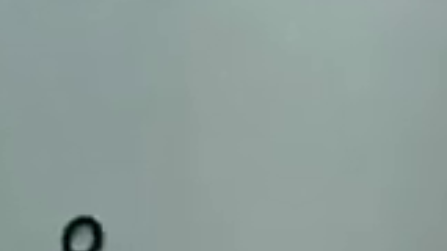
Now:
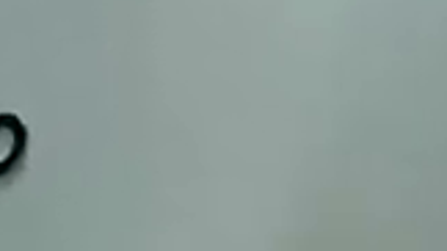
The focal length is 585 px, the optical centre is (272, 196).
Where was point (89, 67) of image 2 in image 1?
[138, 170]
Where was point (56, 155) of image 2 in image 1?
[118, 238]
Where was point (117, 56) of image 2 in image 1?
[158, 161]
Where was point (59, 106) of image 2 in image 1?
[117, 201]
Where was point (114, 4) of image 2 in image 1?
[152, 119]
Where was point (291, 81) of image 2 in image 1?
[287, 175]
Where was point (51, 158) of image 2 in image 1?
[114, 240]
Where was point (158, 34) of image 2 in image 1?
[188, 143]
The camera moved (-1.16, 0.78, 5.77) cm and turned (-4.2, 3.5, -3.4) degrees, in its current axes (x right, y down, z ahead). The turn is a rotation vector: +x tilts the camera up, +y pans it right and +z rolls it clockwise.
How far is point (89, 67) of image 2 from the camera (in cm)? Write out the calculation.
Match in image 1: (138, 170)
Lens distortion: too large to triangulate
Depth by eye ≈ 16.2 cm
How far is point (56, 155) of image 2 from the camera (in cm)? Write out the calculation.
Match in image 1: (118, 238)
Lens distortion: too large to triangulate
Depth by eye ≈ 15.6 cm
